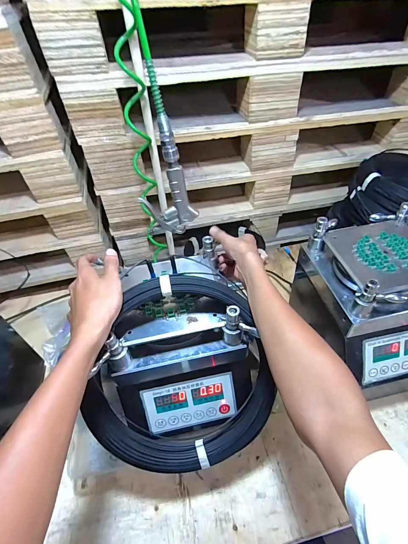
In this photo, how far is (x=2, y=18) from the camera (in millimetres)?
693

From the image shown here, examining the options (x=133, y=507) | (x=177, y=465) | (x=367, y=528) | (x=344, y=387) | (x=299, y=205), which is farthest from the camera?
(x=299, y=205)

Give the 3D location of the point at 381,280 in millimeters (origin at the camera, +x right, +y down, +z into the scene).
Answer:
(298, 21, 464)

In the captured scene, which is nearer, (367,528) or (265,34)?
(367,528)

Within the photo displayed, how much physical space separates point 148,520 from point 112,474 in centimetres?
10.7

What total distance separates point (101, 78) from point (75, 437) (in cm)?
78.9

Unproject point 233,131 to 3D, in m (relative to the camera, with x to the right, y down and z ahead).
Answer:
(0.088, -0.356, 0.859)

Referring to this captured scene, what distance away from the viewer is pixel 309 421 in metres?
0.261

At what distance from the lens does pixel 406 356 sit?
0.485m

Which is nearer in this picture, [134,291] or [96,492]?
[134,291]

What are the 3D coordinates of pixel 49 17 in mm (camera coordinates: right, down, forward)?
(-293, -472, 688)

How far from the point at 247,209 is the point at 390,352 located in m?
0.657

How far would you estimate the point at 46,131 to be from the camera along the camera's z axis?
796 millimetres

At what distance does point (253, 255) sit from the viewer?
447 millimetres

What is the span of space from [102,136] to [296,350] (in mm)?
740

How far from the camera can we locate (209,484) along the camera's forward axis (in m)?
0.470

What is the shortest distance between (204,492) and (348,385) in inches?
15.09

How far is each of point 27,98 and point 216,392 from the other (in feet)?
2.536

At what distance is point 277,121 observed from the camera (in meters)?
0.874

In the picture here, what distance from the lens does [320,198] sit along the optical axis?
1.052 metres

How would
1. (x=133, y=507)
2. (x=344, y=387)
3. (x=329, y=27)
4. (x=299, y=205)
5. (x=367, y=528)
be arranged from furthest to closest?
(x=329, y=27), (x=299, y=205), (x=133, y=507), (x=344, y=387), (x=367, y=528)

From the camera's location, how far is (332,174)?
1.120m
